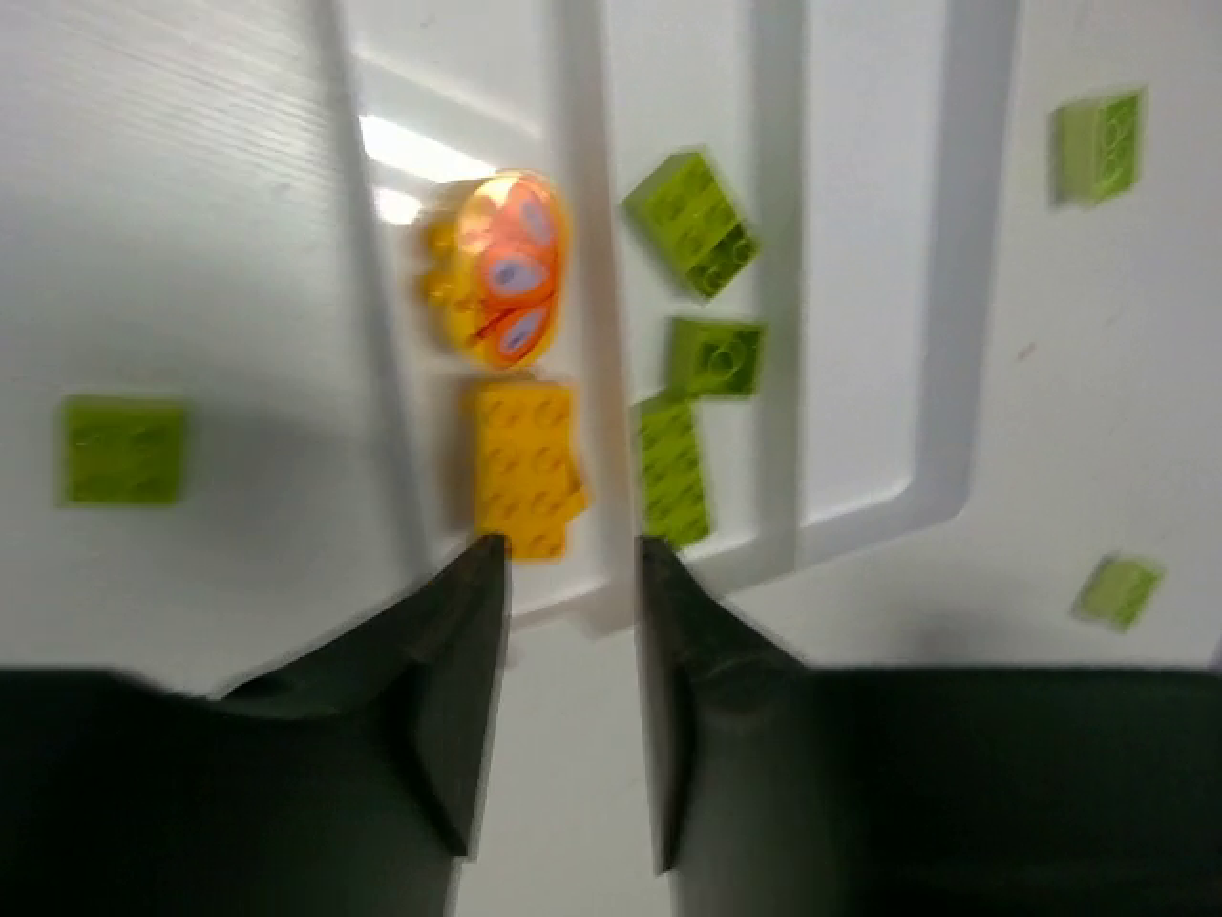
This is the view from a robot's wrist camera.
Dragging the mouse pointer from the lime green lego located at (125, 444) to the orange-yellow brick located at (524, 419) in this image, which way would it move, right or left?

Right

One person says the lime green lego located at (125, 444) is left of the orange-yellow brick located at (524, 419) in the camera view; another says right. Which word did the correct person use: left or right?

Left

